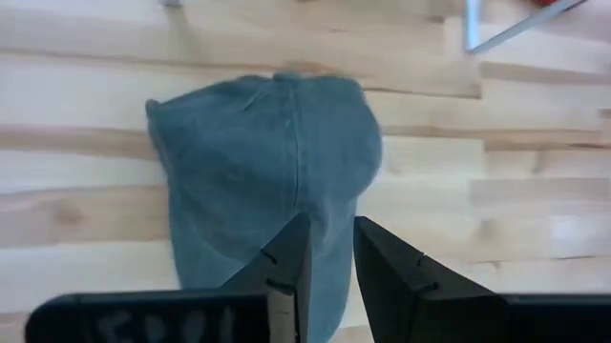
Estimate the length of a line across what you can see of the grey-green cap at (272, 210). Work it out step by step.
Physical size ≈ 14.0 cm
Endpoints: (170, 231), (360, 194)
Size in the image = √((360 - 170)² + (231 - 194)²) = 194 px
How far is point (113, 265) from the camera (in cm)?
23.8
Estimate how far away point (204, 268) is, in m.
0.22
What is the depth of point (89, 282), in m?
0.23
